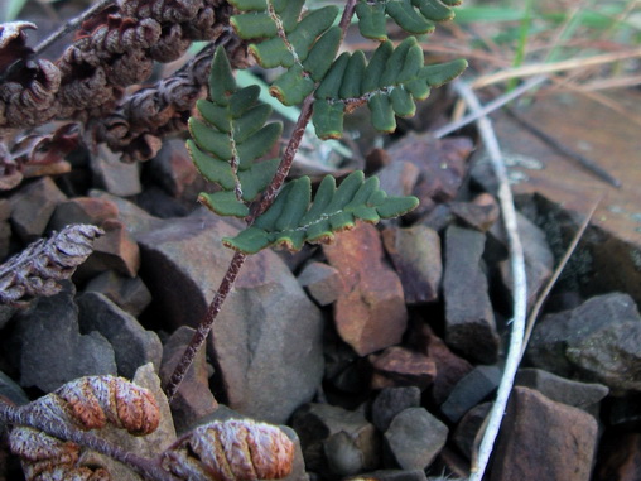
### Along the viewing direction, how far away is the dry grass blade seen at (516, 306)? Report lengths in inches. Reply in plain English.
It's roughly 8.8 inches from the lens.

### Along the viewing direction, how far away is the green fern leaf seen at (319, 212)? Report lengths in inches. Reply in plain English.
It's roughly 6.9 inches from the lens.

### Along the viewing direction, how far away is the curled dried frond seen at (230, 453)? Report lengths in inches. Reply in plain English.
It's roughly 6.7 inches from the lens.

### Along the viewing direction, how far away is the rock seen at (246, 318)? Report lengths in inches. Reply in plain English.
It's roughly 8.3 inches from the lens.

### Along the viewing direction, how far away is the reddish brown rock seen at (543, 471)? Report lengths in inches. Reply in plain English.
It's roughly 7.9 inches from the lens.

